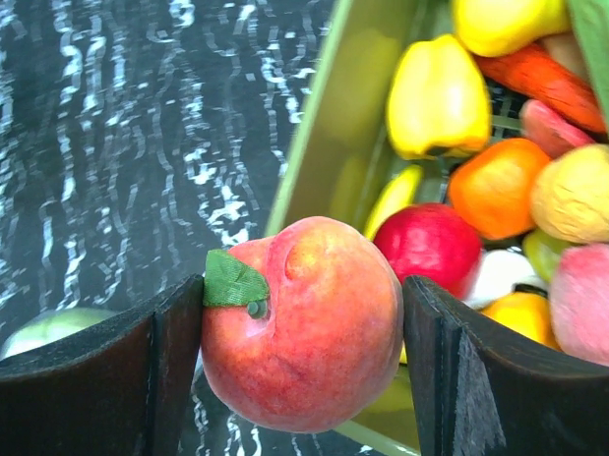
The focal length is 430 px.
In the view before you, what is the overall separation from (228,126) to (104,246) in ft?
0.66

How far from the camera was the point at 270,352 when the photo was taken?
120 mm

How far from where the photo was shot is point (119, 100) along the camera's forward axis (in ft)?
1.71

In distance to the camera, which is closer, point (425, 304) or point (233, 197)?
point (425, 304)

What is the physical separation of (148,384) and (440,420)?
0.07m

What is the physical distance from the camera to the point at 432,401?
0.353 ft

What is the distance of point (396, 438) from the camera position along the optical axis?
0.20 meters

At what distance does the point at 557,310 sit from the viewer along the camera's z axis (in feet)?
0.72

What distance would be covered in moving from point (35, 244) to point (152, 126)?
0.21 m

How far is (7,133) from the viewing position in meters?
0.59

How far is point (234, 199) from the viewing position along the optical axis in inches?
17.43

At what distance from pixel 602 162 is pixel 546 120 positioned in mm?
62

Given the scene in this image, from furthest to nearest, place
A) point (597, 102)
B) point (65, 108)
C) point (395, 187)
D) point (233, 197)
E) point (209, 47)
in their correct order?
point (65, 108) > point (209, 47) > point (233, 197) > point (395, 187) > point (597, 102)

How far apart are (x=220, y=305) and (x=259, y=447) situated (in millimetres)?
321

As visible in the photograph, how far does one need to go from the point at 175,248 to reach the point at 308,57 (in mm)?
241

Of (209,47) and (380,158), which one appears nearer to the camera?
(380,158)

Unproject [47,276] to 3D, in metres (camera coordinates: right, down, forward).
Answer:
(-0.307, 0.059, 0.525)

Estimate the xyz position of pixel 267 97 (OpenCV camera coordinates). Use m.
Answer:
(-0.038, -0.134, 0.445)

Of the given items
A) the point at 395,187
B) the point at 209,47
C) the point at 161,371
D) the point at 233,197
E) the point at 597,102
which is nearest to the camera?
the point at 161,371

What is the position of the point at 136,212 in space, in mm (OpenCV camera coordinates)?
(-188, -17, 488)

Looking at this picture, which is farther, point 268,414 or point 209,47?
point 209,47

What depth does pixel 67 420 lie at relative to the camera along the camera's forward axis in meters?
0.07

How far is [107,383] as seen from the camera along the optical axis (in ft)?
0.26
